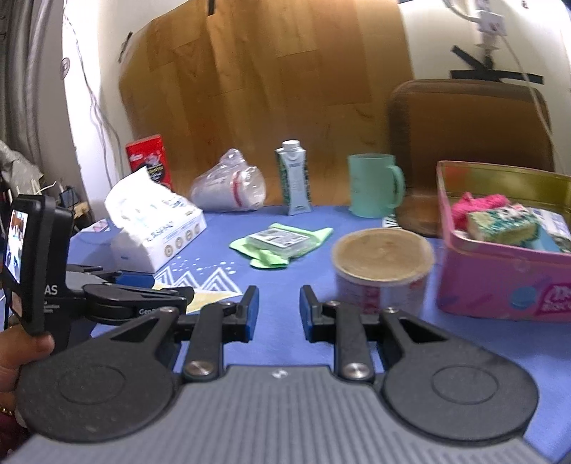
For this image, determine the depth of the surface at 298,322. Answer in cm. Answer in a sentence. The estimated depth of the surface at 298,322 from the camera is 21.5 cm.
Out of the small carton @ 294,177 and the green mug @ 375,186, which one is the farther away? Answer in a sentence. Between the small carton @ 294,177 and the green mug @ 375,186, the one lying at greater depth is the small carton.
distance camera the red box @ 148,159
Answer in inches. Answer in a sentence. The distance between the lens and the red box @ 148,159 is 20.8 in.
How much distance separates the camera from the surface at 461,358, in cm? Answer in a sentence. From the lens, the surface at 461,358 is about 4.9 cm away.
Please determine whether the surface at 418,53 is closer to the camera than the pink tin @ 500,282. No
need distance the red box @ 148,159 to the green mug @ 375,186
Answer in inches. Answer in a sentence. The distance from the red box @ 148,159 to the green mug @ 375,186 is 18.5 in.
